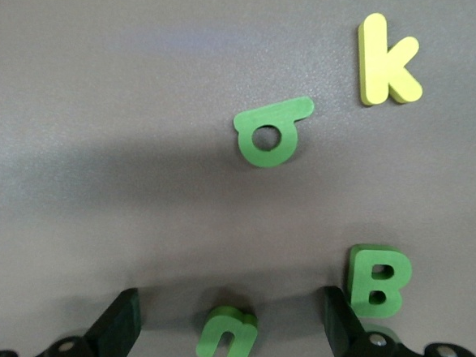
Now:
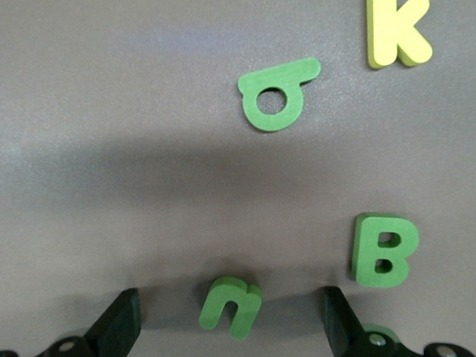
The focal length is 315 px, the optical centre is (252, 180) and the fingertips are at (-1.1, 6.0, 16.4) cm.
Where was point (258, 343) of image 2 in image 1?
out of view
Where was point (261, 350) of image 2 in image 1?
out of view
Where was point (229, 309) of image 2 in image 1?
[225, 340]
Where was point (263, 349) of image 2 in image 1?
out of view
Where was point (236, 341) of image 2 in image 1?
out of view
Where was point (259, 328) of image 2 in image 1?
[256, 355]
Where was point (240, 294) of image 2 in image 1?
[236, 325]
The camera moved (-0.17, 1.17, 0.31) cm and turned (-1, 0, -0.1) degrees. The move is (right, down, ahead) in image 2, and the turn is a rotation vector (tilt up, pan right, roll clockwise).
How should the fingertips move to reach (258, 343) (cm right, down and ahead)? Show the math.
Same point in image 1: out of view, so can't triangulate
Depth ≈ 14.6 cm
Right of the camera = (x − centre x) × depth / focal length = (258 − 252) × 14.6 / 315 = 0.3 cm
Down from the camera = (y − centre y) × depth / focal length = (343 − 180) × 14.6 / 315 = 7.6 cm
From the fingertips = (right, down, depth) − fingertips = (0.3, 7.6, 14.6) − (-1.1, 6.0, 16.4) = (1.4, 1.6, -1.8) cm
Between the fingers? maybe
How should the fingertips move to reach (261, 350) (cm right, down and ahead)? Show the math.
Same point in image 1: out of view, so can't triangulate
Depth ≈ 14.7 cm
Right of the camera = (x − centre x) × depth / focal length = (261 − 252) × 14.7 / 315 = 0.4 cm
Down from the camera = (y − centre y) × depth / focal length = (350 − 180) × 14.7 / 315 = 7.9 cm
From the fingertips = (right, down, depth) − fingertips = (0.4, 7.9, 14.7) − (-1.1, 6.0, 16.4) = (1.5, 1.9, -1.7) cm
Between the fingers? no
